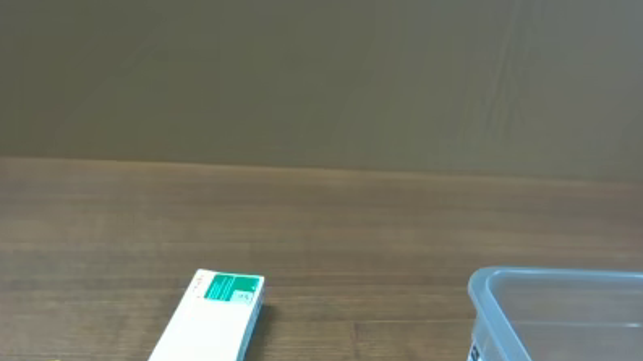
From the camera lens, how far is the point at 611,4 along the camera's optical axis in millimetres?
586

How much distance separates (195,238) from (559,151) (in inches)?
17.64

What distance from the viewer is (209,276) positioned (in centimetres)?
37.1

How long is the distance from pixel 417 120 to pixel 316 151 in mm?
119

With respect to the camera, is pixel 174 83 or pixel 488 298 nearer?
pixel 488 298

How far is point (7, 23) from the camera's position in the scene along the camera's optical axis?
52.5 cm

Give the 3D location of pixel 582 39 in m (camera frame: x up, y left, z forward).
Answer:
(0.148, -0.276, 0.600)

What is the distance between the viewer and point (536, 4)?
0.58 meters

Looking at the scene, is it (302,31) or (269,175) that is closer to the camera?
(302,31)

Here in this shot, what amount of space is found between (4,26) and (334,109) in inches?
14.10

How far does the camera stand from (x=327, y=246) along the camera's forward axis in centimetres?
47.4

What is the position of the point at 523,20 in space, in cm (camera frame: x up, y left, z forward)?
(16.5, -20.8, 58.3)

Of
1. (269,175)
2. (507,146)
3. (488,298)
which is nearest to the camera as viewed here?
(488,298)

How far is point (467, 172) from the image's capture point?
655 millimetres

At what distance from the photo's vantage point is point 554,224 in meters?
0.56

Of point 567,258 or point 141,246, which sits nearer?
point 141,246

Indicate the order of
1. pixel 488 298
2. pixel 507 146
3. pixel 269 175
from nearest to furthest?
pixel 488 298
pixel 269 175
pixel 507 146

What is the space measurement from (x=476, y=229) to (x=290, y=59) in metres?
0.26

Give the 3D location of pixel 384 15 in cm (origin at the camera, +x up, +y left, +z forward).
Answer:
(16.8, -6.3, 56.5)

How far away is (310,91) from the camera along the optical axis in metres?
0.59

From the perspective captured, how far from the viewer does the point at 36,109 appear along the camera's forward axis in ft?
1.85

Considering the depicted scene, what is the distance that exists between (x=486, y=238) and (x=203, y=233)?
27.0 cm

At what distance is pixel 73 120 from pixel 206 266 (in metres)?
0.27
